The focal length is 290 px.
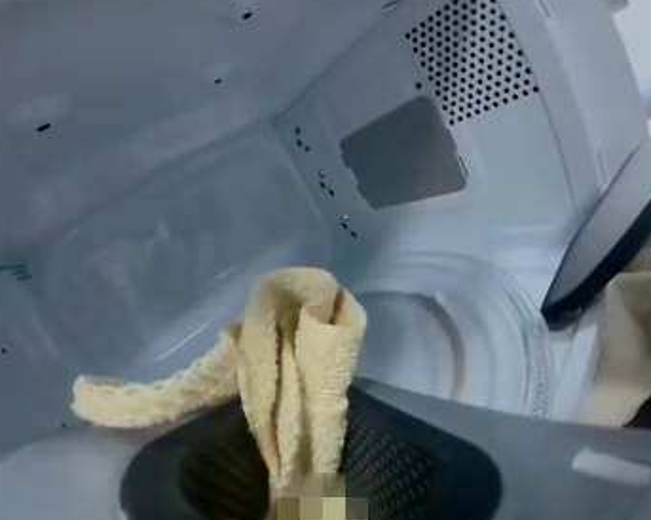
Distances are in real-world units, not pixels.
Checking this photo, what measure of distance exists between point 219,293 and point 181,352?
0.070m

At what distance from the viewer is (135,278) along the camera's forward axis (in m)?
0.231

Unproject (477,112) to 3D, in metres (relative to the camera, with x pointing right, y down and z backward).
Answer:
(0.090, -0.084, -0.146)

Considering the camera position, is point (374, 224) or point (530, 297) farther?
point (374, 224)

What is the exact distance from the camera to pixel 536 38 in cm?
9.8

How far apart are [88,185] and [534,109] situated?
288mm

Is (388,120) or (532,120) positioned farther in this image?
(388,120)

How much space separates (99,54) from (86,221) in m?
0.170

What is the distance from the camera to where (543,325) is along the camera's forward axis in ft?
0.399

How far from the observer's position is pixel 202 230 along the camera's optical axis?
0.270m

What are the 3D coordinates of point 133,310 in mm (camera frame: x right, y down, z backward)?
(-175, 49, -230)

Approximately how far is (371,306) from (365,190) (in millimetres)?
105

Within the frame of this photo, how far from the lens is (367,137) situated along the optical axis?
0.213 metres

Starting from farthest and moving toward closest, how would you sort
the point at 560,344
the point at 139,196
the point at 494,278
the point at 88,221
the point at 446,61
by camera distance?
the point at 139,196 → the point at 88,221 → the point at 494,278 → the point at 446,61 → the point at 560,344

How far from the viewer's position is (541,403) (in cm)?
9.2

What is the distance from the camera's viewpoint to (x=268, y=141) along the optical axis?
28.4 cm

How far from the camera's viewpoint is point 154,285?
0.797 feet

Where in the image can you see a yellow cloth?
[297,357]
